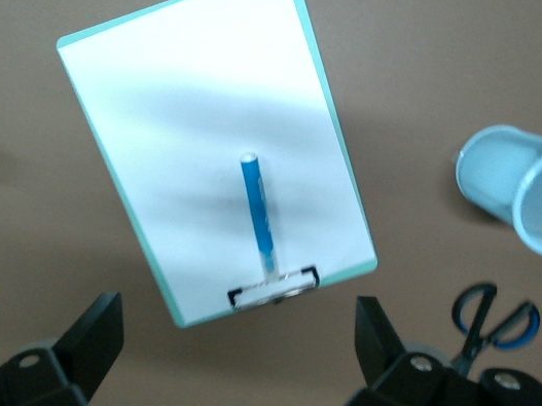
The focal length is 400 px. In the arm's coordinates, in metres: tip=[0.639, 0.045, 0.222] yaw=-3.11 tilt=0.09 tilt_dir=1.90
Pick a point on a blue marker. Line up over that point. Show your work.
Blue marker: at (249, 159)
Where the gripper would land: (248, 179)
Offset right in the image ≈ 0.001 m
Offset up in the image ≈ 0.017 m
Image right, in the arm's axes = (cos(yaw), sin(yaw)) = (cos(-3.11), sin(-3.11)) = (-1.000, -0.032)
Image up, in the arm's axes = (-sin(yaw), cos(yaw)) = (0.032, -1.000)
Move = offset right · image right + offset up · image up = 0.001 · (-1.000, -0.032) + 0.017 · (0.032, -1.000) = (0.000, -0.017) m
New position = tip + move = (0.639, 0.045) + (0.000, -0.017) = (0.639, 0.028) m
Distance to move = √(0.000² + (-0.017)²) = 0.017 m
Already lined up (within 0.02 m)? 0.017 < 0.02, so yes
